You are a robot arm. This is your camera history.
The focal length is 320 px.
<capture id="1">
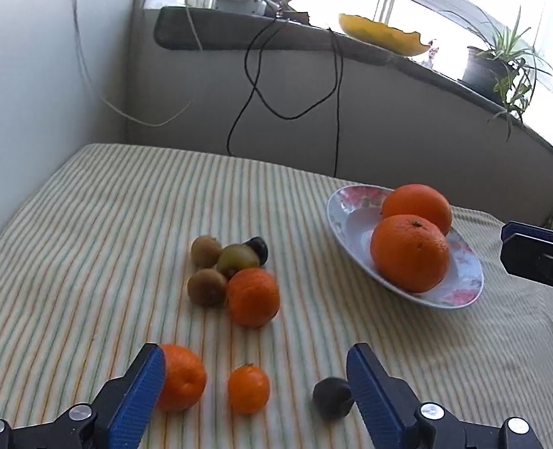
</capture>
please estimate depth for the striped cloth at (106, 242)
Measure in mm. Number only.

241

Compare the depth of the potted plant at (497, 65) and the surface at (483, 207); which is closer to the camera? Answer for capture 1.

potted plant at (497, 65)

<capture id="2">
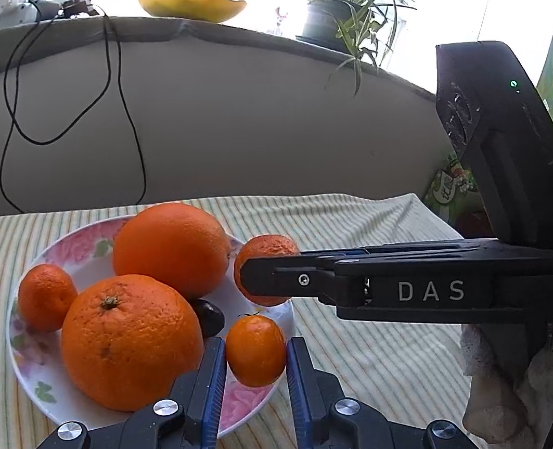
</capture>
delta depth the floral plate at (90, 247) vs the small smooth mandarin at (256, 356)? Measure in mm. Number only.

97

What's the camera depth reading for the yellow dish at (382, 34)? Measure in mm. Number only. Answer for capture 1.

520

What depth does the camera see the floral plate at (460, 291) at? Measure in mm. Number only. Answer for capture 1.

259

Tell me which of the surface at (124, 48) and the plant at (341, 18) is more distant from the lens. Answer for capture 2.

plant at (341, 18)

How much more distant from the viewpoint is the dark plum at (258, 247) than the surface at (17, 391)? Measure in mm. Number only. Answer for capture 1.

133

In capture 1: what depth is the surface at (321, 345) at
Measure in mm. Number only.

207

